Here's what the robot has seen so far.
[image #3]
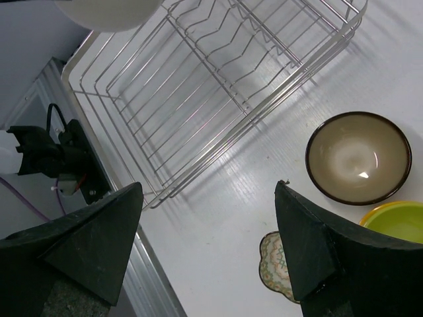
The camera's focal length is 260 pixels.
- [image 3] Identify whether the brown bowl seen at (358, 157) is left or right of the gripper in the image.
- Right
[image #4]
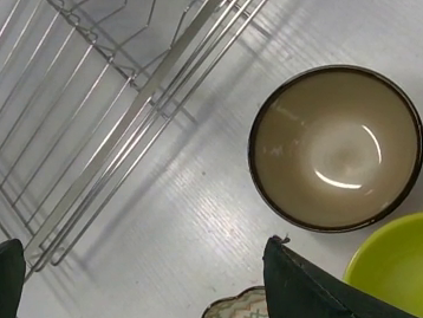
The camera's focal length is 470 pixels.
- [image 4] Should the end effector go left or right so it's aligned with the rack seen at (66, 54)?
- Left
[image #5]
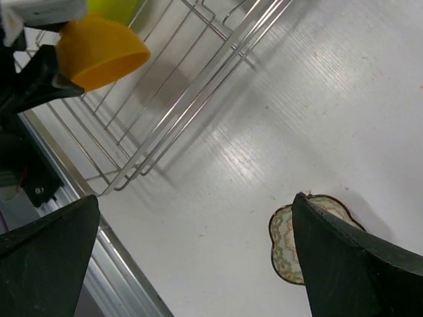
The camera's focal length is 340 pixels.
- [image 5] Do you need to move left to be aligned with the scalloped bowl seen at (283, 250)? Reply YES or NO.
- NO
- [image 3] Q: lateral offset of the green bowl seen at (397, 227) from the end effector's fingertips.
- Right 21.0 cm
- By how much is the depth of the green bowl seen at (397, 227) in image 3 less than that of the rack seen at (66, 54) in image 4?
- 21.1 cm
